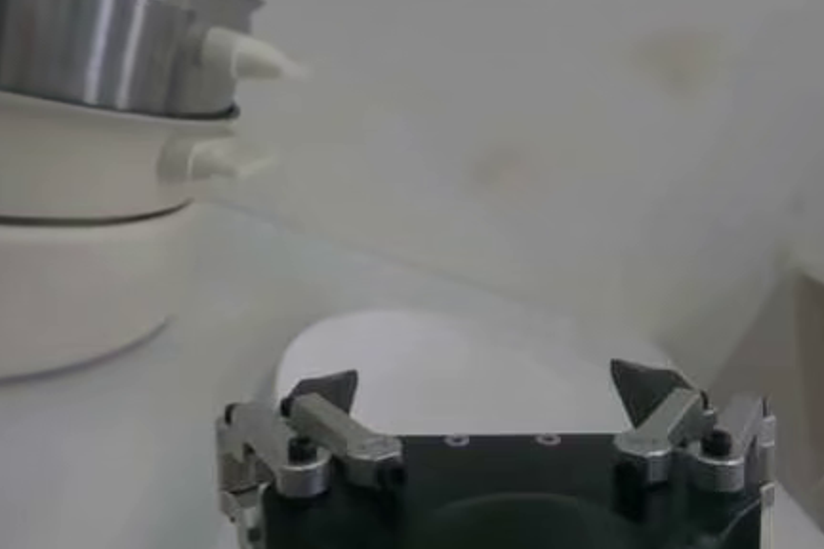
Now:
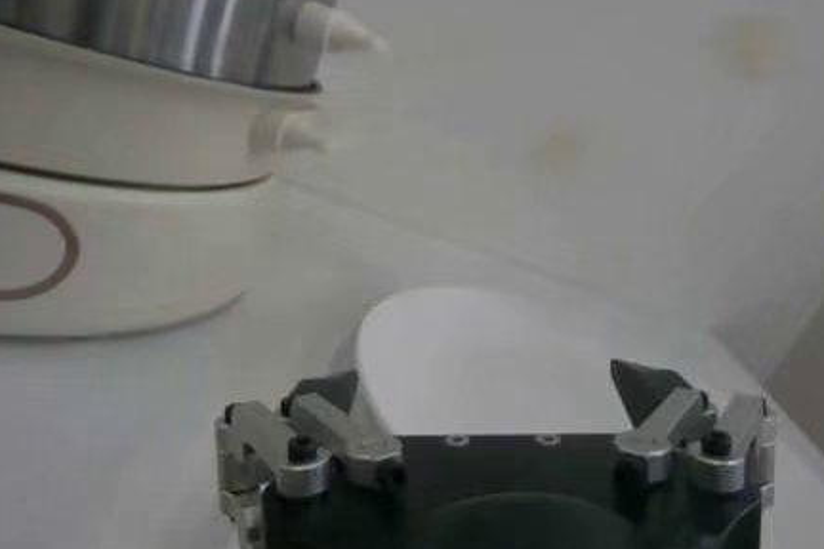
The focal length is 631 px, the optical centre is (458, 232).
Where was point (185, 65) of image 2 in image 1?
[88, 98]
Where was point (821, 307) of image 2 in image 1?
[757, 312]
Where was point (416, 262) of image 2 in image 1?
[355, 282]
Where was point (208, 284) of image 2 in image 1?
[124, 319]
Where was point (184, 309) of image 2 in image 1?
[97, 346]
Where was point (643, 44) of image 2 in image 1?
[576, 60]
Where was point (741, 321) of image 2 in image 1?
[681, 328]
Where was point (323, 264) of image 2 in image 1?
[256, 289]
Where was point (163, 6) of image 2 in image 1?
[56, 39]
